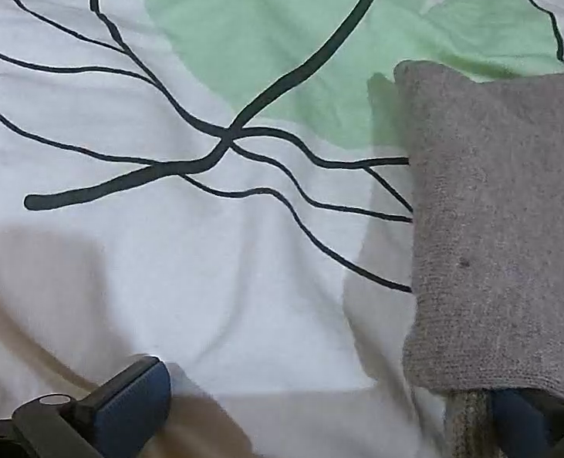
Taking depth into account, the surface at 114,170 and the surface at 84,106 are 0.031 m apart.
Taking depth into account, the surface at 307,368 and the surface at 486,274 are 0.053 m apart.
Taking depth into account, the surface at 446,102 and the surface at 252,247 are 0.086 m apart.
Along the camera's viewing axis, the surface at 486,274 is 0.144 m out.
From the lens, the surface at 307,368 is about 0.139 m away.
